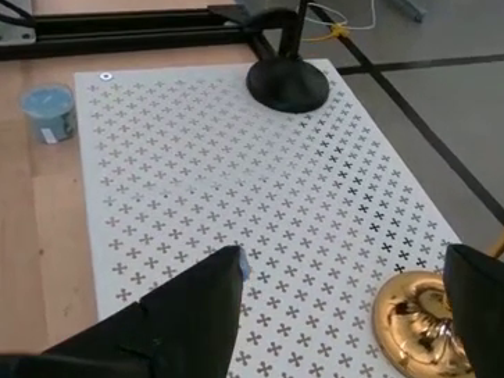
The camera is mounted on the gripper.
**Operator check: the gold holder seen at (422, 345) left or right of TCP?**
Right.

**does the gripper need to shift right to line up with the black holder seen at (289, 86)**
Nope.

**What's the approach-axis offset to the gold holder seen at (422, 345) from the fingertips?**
8.5 centimetres.

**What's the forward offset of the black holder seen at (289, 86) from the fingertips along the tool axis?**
26.2 centimetres.

